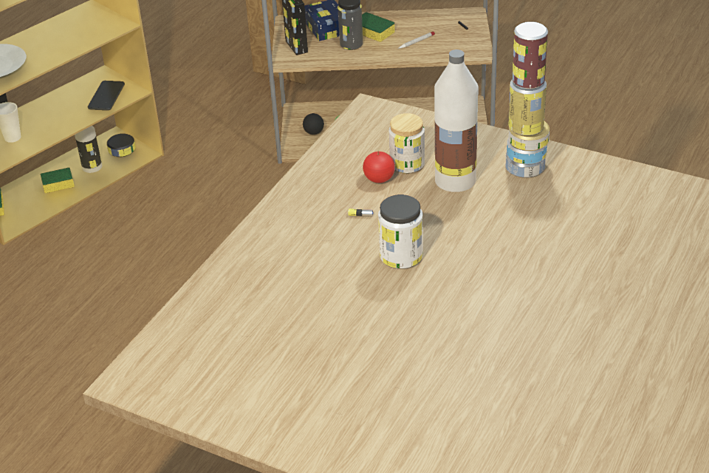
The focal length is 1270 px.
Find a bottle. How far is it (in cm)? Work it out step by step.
Pixel: (456, 126)
Edge pixels: (435, 120), (477, 120)
Size in the image = 477 − 435 = 42 px
True size ≈ 8.6 cm
Distance from the camera = focal length × true size / size in the image = 1270 × 8.6 / 42 = 260.0 cm
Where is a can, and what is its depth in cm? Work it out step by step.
Pixel: (529, 55)
Edge pixels: (528, 89), (531, 22)
Size in the image = √((531 − 528)² + (89 − 22)²) = 67 px
True size ≈ 13.3 cm
Distance from the camera = focal length × true size / size in the image = 1270 × 13.3 / 67 = 252.1 cm
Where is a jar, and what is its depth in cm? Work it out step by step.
Pixel: (400, 231)
Edge pixels: (399, 194), (401, 267)
Size in the image = √((401 − 399)² + (267 − 194)²) = 73 px
True size ≈ 14.3 cm
Distance from the camera = focal length × true size / size in the image = 1270 × 14.3 / 73 = 248.8 cm
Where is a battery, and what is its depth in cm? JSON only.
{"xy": [360, 212], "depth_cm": 263.2}
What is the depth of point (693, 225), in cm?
257.2
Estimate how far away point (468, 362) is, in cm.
229.7
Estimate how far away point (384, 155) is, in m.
2.699
